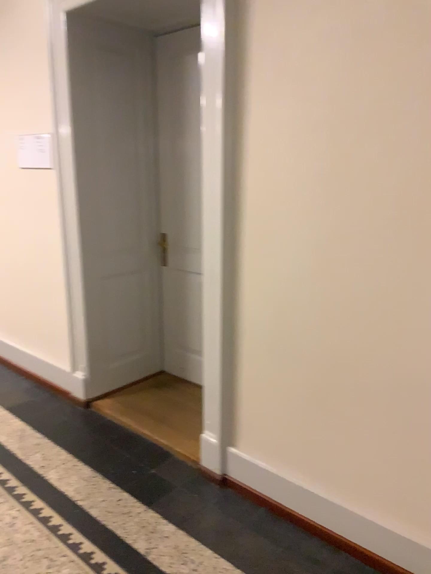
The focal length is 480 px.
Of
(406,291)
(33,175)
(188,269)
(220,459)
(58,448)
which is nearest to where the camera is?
(406,291)

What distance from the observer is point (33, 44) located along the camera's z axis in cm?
304

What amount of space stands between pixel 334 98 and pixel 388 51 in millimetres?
224

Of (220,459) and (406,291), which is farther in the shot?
(220,459)

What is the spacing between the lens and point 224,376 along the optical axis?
224 cm

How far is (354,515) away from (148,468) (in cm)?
106

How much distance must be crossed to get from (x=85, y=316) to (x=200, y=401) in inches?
35.3

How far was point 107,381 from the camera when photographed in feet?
10.6

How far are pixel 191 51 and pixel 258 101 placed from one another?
4.07 feet

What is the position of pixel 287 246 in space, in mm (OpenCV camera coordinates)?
(294, -138, 1930)

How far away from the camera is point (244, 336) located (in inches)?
83.8

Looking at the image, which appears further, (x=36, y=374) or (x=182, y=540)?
(x=36, y=374)

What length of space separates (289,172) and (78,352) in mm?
1854

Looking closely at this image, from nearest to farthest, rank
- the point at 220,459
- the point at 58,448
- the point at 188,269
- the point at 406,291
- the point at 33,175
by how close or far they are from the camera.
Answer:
the point at 406,291 < the point at 220,459 < the point at 58,448 < the point at 188,269 < the point at 33,175

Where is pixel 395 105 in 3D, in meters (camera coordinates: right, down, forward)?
(0.59, -0.58, 1.57)

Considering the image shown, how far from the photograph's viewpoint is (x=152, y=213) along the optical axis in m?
3.31

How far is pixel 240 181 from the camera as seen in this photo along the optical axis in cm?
200

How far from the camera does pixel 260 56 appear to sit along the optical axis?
190 cm

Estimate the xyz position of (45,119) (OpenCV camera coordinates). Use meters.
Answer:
(-1.11, -1.06, 3.13)

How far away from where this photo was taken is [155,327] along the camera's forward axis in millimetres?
3469

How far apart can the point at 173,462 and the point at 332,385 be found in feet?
3.48

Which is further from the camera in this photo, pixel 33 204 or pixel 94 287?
pixel 33 204

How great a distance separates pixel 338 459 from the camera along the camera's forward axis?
193 cm
